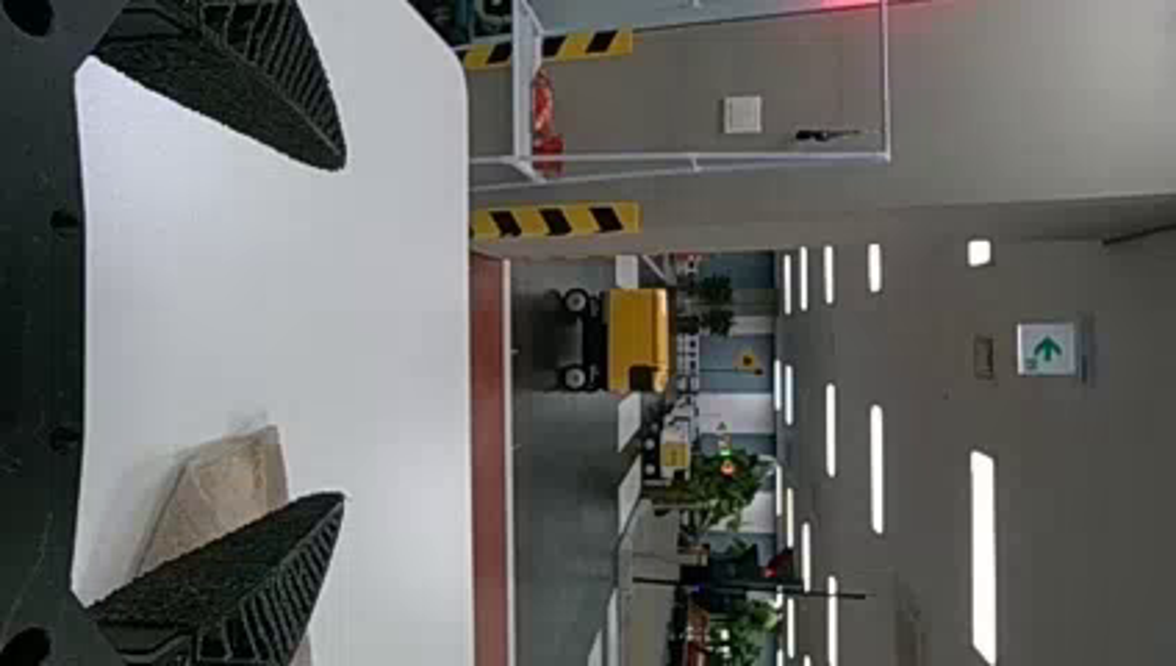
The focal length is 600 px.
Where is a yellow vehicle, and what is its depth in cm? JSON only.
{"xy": [622, 314], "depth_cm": 418.8}
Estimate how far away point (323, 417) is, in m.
0.40
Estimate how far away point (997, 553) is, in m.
3.53
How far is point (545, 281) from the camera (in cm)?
395.9
